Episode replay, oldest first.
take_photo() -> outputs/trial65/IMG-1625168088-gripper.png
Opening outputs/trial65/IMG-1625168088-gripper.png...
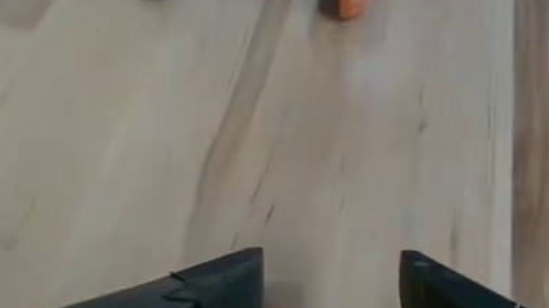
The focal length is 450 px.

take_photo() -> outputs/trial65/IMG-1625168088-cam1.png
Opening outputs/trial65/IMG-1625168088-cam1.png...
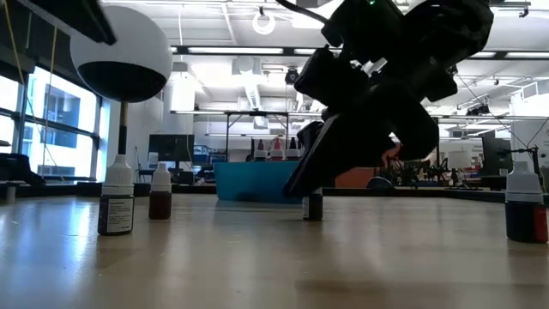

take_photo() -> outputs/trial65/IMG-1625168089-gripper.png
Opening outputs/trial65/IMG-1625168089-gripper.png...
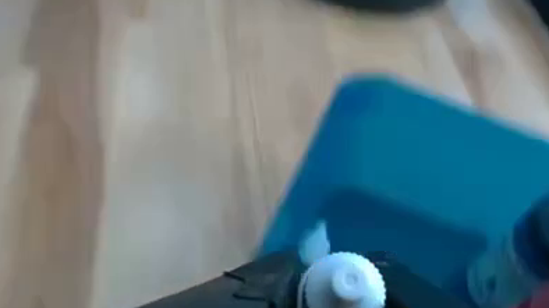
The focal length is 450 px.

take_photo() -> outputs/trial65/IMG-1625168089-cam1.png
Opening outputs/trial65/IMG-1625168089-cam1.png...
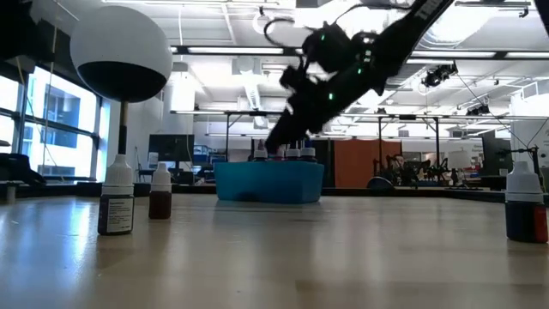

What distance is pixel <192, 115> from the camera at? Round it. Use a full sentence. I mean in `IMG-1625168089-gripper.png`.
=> The distance from the camera to pixel <192, 115> comes out to 10 inches.
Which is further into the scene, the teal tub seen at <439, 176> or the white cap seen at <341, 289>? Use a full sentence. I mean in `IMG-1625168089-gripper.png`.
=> As for the teal tub seen at <439, 176> and the white cap seen at <341, 289>, the farther away is the teal tub.
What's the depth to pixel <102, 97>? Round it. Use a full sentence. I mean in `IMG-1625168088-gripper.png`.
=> The depth of pixel <102, 97> is 6 inches.
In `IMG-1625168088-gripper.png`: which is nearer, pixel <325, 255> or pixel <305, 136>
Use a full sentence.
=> Comparing pixel <325, 255> with pixel <305, 136>, the nearer to the camera is pixel <325, 255>.
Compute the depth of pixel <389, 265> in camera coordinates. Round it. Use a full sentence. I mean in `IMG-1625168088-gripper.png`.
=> Along the camera's viewing axis, pixel <389, 265> is 5 inches out.
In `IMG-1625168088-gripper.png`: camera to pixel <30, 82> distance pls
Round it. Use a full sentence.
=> In camera coordinates, pixel <30, 82> has a depth of 7 inches.
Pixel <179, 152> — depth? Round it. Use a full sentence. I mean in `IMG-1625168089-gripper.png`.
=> Pixel <179, 152> is at a depth of 10 inches.
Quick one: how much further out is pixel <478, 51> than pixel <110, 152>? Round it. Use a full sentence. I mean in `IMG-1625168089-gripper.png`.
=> From the viewpoint, pixel <478, 51> is farther than pixel <110, 152> by approximately 4 inches.
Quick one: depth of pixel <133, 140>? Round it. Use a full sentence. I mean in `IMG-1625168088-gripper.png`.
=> The depth of pixel <133, 140> is 6 inches.
